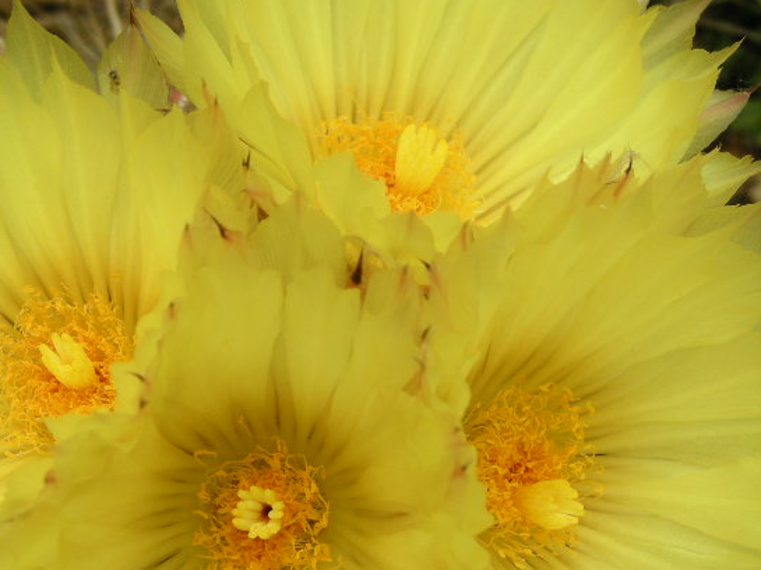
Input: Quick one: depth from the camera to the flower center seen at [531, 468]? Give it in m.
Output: 0.234 m.
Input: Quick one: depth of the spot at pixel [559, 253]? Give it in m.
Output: 0.210 m.
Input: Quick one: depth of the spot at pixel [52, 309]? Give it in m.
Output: 0.235 m.
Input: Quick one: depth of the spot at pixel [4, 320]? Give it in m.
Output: 0.236 m.
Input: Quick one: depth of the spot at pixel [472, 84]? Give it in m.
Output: 0.247 m.
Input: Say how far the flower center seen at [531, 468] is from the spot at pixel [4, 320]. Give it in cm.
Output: 6.7 cm.
